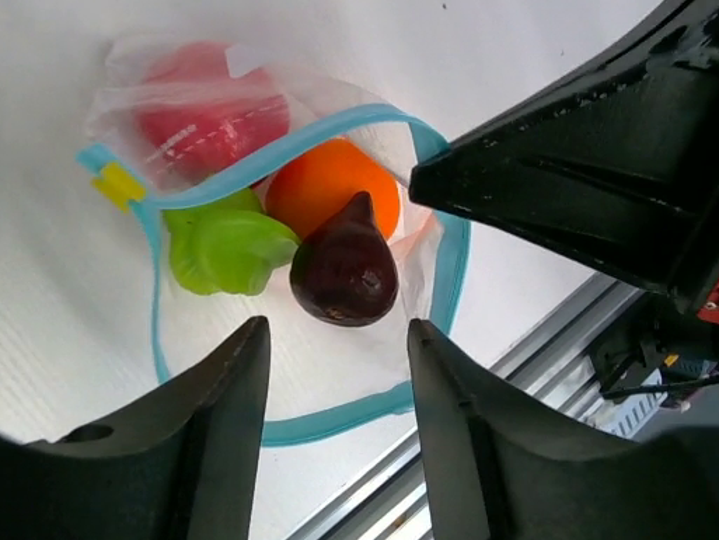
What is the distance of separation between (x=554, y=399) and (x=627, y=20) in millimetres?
344

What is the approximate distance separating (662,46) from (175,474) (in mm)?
141

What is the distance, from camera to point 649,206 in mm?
154

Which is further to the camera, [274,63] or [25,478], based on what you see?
[274,63]

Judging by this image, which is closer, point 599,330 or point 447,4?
point 447,4

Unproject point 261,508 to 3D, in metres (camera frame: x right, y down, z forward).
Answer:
(-0.067, 0.162, 0.371)

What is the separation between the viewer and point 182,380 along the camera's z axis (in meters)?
0.098

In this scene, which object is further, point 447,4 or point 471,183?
point 447,4

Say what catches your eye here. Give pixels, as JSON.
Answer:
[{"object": "light-blue zipper", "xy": [453, 248]}]

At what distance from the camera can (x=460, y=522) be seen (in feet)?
0.296

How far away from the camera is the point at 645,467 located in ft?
0.136

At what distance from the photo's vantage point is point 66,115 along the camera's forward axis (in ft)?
0.960

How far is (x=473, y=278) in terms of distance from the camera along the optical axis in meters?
0.433

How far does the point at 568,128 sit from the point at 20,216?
276mm

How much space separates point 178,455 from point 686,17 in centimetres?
14.7

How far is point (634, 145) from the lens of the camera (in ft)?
0.486

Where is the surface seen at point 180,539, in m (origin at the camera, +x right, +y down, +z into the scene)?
(-0.023, 0.034, 0.069)

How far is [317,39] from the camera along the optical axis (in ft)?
1.161
